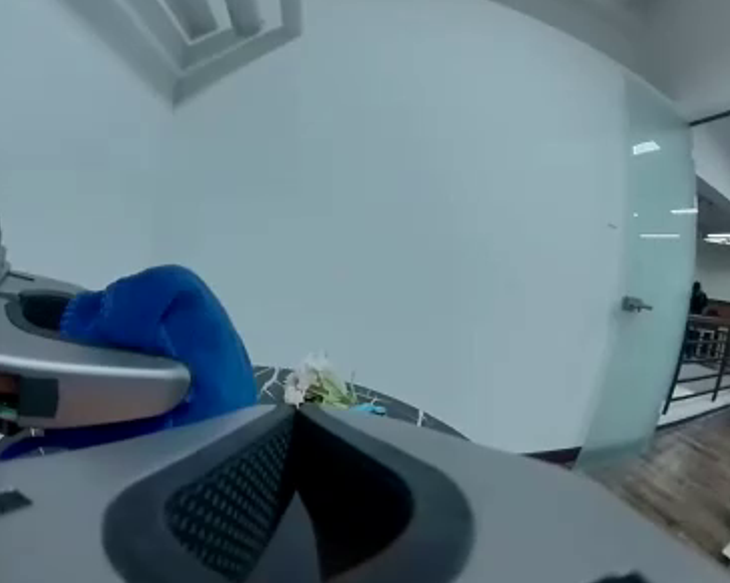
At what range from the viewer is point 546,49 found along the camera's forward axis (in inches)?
51.02

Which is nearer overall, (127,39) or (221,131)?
(127,39)

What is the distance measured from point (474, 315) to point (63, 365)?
4.296 ft

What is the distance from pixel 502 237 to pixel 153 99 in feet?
5.20

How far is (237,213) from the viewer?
107.3 centimetres

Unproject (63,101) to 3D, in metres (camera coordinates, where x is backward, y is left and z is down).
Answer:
(-0.468, 0.798, -0.514)

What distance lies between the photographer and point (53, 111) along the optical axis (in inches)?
17.59

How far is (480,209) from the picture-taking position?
1.25 m

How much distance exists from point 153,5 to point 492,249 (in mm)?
1697

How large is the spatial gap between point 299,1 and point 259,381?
143.0cm

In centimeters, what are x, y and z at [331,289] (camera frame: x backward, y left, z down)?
(-113.8, 12.3, -0.7)

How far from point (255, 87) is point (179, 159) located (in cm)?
46.1

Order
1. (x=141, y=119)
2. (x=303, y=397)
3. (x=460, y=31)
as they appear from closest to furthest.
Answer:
(x=303, y=397)
(x=141, y=119)
(x=460, y=31)

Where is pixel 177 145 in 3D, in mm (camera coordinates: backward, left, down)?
(-1027, 777, -620)

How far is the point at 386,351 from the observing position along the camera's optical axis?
1191mm

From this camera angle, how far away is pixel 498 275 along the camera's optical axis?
1270 millimetres

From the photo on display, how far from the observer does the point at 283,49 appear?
3.534 feet

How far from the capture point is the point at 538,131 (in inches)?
51.27

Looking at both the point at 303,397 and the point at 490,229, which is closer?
the point at 303,397

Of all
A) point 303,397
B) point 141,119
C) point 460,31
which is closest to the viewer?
point 303,397

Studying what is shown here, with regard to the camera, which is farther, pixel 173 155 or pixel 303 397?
pixel 173 155

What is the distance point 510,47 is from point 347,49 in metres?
0.87

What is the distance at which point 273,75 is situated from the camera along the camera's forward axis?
1077 millimetres
